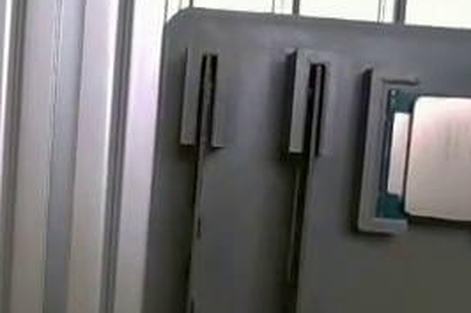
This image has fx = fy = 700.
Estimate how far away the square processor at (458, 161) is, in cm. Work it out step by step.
Real span: about 4.3 cm
Opposite edges: (453, 220), (465, 97)
Span in pixels = sqrt((465 - 453)^2 + (220 - 97)^2) = 124 px
Distance = focal length * real span / span in pixels = 700 * 4.3 / 124 = 24.3 cm
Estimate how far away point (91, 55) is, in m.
0.26
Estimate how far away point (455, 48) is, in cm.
25.2
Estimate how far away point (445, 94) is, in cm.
25.2
